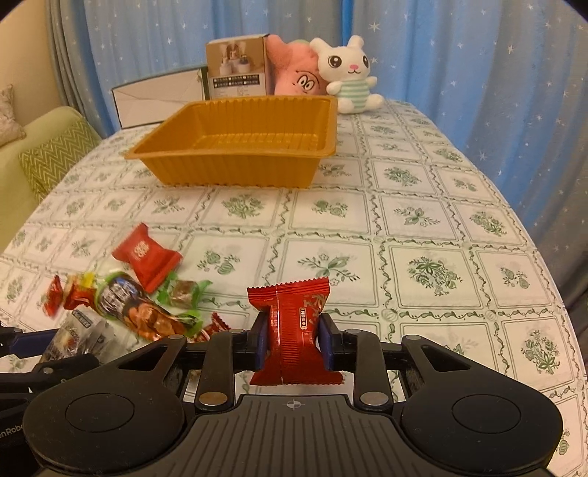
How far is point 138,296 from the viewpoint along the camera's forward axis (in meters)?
0.205

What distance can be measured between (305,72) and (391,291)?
0.520 meters

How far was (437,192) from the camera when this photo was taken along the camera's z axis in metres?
0.328

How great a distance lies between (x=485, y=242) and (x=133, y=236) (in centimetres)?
37.9

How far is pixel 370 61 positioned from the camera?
0.599 metres

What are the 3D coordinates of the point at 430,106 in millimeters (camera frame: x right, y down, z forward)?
(423, -452, 680)

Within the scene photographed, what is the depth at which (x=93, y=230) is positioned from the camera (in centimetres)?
30.0

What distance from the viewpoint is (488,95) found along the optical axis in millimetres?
561

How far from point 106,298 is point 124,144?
46.7cm

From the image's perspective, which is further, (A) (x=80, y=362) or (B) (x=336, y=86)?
(B) (x=336, y=86)

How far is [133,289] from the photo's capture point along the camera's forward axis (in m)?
0.213

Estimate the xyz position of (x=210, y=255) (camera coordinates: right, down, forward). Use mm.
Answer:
(-80, 2, 260)

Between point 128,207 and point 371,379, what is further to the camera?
point 128,207

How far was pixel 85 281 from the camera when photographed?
229mm

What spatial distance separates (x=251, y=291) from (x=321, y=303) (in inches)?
1.50

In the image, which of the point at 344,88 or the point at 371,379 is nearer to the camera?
the point at 371,379

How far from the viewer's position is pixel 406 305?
21.2cm

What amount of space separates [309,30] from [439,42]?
0.374m

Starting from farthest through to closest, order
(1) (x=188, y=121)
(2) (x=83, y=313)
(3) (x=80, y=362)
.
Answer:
(1) (x=188, y=121), (2) (x=83, y=313), (3) (x=80, y=362)

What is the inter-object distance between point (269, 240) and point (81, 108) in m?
1.584

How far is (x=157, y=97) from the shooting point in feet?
1.744

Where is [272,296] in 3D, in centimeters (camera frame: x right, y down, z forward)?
(-1.1, 2.3, 14.5)

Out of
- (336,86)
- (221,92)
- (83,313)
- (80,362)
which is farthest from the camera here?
(221,92)
